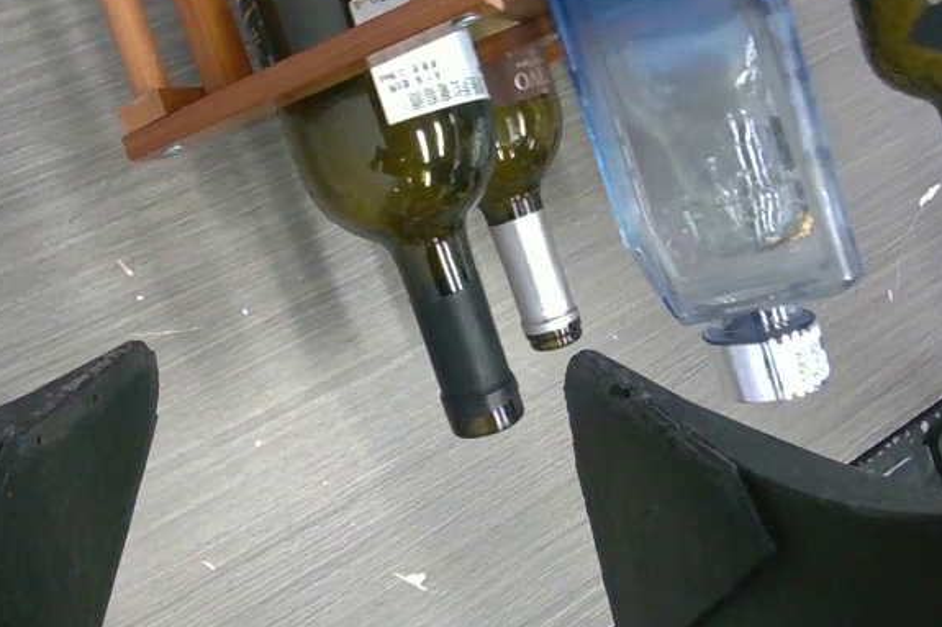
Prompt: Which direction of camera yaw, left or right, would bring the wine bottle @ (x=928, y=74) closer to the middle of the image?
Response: right

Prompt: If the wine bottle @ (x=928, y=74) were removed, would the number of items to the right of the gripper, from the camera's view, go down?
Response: yes

